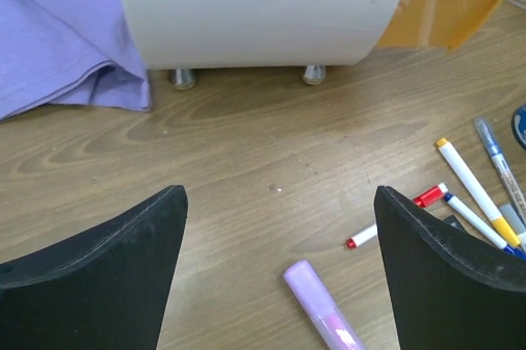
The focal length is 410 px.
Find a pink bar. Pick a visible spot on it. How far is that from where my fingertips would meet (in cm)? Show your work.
Where the fingertips would meet: at (279, 195), depth ≈ 14.9 cm
Pink bar: at (334, 337), depth ≈ 31.7 cm
Ahead = object depth - fingertip depth = 31.7 - 14.9 = 16.8 cm
Right of the fingertips ≈ 3.6 cm
Down from the fingertips ≈ 13.2 cm
Straight-line distance = √(ahead² + right² + down²) = √(16.8² + 3.6² + 13.2²) = 21.7 cm
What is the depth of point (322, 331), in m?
0.319
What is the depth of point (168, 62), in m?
0.294
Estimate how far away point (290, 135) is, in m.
0.386
